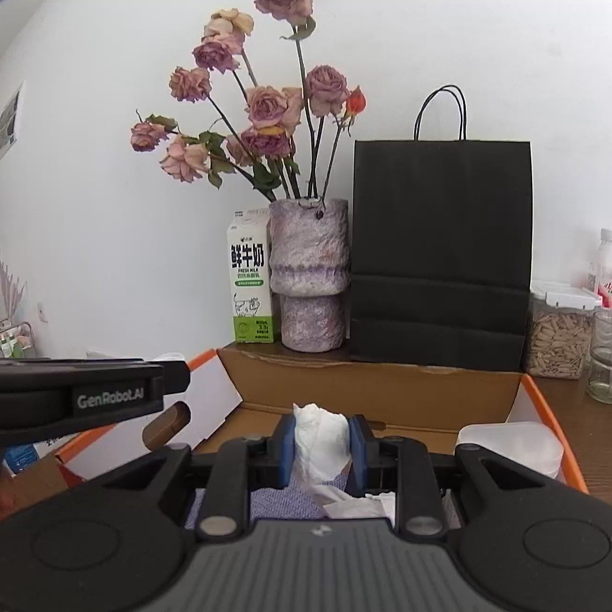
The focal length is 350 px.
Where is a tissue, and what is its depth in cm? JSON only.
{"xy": [323, 449], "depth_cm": 13.0}
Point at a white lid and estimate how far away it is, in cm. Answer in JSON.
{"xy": [556, 294], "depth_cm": 38.6}
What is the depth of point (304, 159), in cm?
49.7
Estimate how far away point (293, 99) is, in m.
0.365
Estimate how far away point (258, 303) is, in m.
0.590
